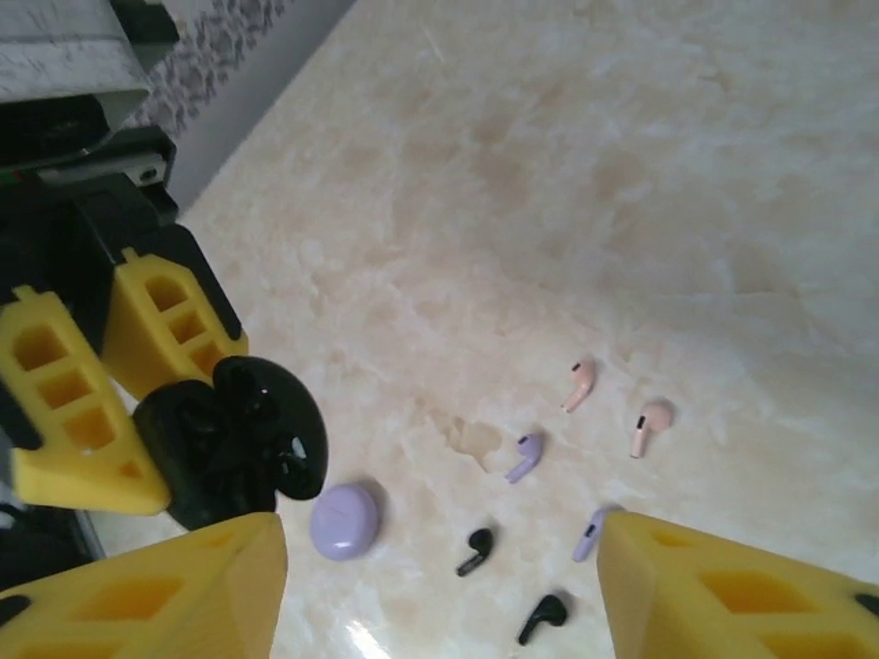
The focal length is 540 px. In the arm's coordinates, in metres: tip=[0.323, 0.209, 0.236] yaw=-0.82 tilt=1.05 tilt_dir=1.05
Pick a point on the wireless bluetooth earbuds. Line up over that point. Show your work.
Wireless bluetooth earbuds: at (529, 455)
Where the gripper would land: (648, 606)
Gap right in the image ≈ -0.052 m
Gap up in the image ≈ 0.084 m
Image right, in the arm's axes = (cos(yaw), sin(yaw)) = (cos(-0.82), sin(-0.82)) = (0.682, -0.731)
Image up, in the arm's axes = (-sin(yaw), cos(yaw)) = (0.731, 0.682)
Move = gap right × image right + gap up × image up = -0.052 × (0.682, -0.731) + 0.084 × (0.731, 0.682) = (0.026, 0.095) m
Goal = tip + move = (0.323, 0.209) + (0.026, 0.095) = (0.349, 0.304) m
Length of the move = √(0.026² + 0.095²) = 0.098 m
Lined up to begin with (within 0.02 m)? 0.098 ≥ 0.02, so no
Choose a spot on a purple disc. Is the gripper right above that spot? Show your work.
Purple disc: at (344, 522)
Where the gripper would land: (648, 606)
Gap right in the image ≈ -0.176 m
Gap up in the image ≈ 0.055 m
Image right, in the arm's axes = (cos(yaw), sin(yaw)) = (cos(-0.82), sin(-0.82)) = (0.682, -0.731)
Image up, in the arm's axes = (-sin(yaw), cos(yaw)) = (0.731, 0.682)
Move = gap right × image right + gap up × image up = -0.176 × (0.682, -0.731) + 0.055 × (0.731, 0.682) = (-0.080, 0.166) m
Goal = tip + move = (0.323, 0.209) + (-0.080, 0.166) = (0.243, 0.375) m
Length of the move = √((-0.080)² + 0.166²) = 0.184 m
Lined up (within 0.02 m)? 0.184 ≥ 0.02, so no
